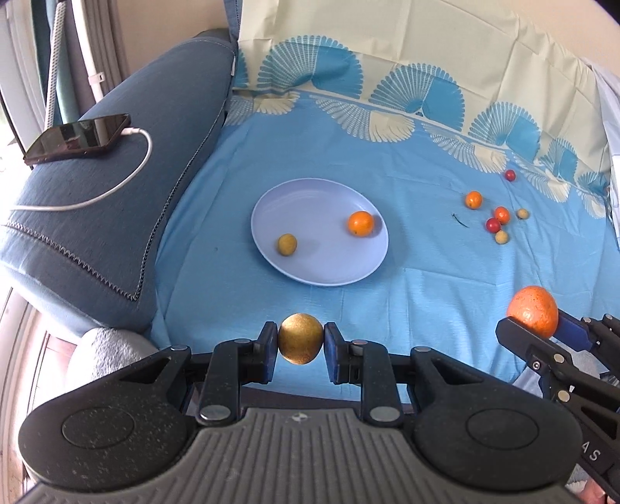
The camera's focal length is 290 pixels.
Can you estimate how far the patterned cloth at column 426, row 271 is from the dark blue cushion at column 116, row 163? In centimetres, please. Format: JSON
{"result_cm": 44.5}

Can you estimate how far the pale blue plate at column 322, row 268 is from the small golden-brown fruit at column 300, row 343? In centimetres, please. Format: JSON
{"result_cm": 26.6}

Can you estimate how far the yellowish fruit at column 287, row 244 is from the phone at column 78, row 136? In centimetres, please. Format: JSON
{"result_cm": 32.3}

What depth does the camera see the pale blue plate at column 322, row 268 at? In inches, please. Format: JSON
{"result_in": 15.4}

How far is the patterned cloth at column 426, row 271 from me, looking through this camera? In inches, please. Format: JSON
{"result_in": 16.1}

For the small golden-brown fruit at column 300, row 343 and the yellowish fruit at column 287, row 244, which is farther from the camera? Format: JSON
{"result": "yellowish fruit"}

